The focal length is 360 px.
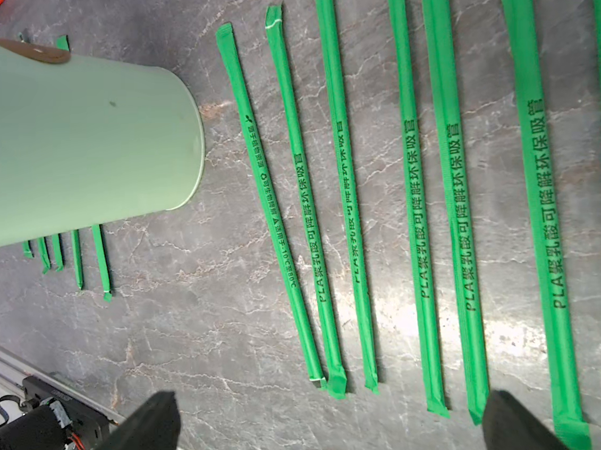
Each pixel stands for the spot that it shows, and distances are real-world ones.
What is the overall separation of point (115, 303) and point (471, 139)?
36.4 cm

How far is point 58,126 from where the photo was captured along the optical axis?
0.635 ft

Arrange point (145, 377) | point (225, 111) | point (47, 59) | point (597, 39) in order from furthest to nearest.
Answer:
point (145, 377)
point (225, 111)
point (47, 59)
point (597, 39)

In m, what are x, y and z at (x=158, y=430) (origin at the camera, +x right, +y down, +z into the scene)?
(-0.035, 0.047, 0.093)

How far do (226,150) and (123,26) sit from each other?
138 mm

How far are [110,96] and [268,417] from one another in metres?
0.240

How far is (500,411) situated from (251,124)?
201mm

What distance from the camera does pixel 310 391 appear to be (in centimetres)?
25.9

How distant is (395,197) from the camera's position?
196mm

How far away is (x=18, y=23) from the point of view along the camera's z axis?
38.4 centimetres

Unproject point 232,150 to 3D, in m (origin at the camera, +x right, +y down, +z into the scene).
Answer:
(-0.047, -0.049, 0.256)

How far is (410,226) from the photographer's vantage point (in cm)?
19.3

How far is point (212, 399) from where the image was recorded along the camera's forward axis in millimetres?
324

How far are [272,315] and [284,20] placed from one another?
0.602ft

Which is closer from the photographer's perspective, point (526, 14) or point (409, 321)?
point (526, 14)

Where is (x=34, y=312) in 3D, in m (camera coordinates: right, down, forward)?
(-0.346, 0.106, 0.500)

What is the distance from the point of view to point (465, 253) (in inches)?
6.89

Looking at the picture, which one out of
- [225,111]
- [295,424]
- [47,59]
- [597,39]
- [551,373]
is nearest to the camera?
[597,39]

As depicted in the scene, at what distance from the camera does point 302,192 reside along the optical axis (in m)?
0.223

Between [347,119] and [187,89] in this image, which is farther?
[187,89]

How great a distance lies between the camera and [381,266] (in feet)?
0.686

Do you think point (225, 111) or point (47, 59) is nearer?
point (47, 59)

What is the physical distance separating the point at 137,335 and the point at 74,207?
7.69 inches
